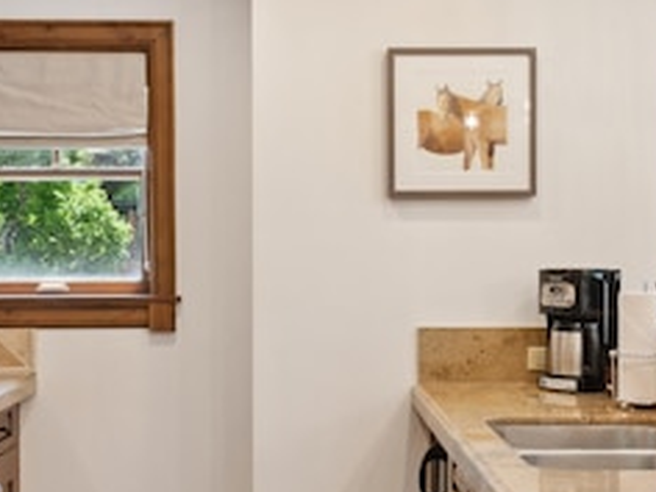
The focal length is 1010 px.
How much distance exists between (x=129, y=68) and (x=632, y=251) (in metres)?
1.86

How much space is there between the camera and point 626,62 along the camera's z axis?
3.32 m

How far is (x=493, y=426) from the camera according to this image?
247 cm

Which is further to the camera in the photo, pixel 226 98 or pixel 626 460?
pixel 226 98

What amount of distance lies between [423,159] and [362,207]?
9.8 inches

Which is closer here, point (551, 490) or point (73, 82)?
point (551, 490)

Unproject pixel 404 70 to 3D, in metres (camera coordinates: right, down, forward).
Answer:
(0.25, -0.56, 3.27)

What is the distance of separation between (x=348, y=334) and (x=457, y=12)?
110 centimetres

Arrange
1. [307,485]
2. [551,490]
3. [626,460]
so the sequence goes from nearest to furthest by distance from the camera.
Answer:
[551,490] → [626,460] → [307,485]

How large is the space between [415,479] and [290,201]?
0.98m

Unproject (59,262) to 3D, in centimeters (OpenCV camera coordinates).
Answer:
(-98, 6, 373)

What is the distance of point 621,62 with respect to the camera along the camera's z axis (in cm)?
332

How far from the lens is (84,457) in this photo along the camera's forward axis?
3586 mm

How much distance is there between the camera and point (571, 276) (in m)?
3.06

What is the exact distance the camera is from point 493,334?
3.29 meters

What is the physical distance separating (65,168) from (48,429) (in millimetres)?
946

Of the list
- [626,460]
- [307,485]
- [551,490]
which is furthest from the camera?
[307,485]

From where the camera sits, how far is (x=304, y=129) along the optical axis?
10.8 feet

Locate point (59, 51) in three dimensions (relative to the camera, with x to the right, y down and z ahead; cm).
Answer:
(-96, -69, 366)

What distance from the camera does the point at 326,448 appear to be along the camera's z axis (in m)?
3.27

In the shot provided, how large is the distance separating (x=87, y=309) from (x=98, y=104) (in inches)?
28.9

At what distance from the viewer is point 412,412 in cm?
326
